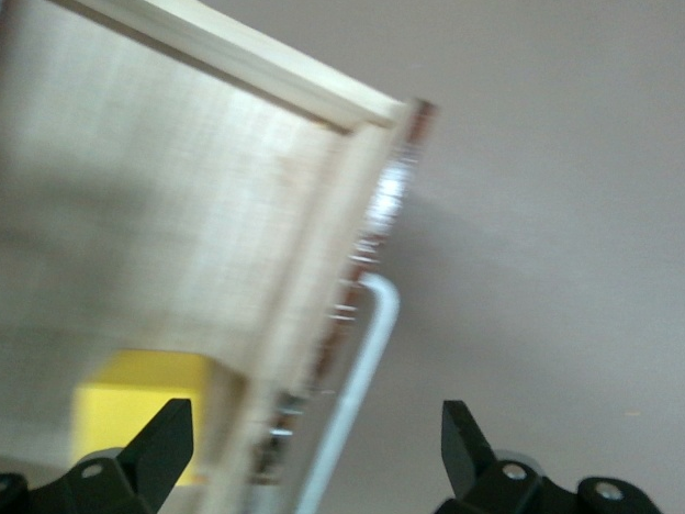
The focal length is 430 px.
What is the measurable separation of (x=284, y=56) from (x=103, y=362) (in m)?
0.222

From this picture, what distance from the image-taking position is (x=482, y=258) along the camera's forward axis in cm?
38.1

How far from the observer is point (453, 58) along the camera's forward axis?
35.7 cm

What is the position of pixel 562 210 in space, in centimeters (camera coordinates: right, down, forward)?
(20.1, -4.3, 38.7)

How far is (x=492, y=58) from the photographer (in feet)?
1.188

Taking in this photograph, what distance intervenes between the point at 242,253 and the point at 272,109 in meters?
0.096

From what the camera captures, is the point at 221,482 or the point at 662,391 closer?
the point at 221,482

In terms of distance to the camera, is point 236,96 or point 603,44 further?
point 603,44

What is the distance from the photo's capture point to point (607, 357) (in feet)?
1.344

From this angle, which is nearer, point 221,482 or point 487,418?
point 221,482

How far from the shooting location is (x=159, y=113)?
0.267m

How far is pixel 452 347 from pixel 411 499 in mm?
151

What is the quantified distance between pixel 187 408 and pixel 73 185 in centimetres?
19.2

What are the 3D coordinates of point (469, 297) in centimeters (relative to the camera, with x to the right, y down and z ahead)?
(11.4, 3.6, 38.3)

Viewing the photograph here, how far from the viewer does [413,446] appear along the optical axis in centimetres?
39.1

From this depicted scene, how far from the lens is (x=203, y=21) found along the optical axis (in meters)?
0.191

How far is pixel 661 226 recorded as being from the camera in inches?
15.85

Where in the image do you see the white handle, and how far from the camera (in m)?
(357,393), 0.378 m

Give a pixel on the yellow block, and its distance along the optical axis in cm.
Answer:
[137, 416], 22.8 cm
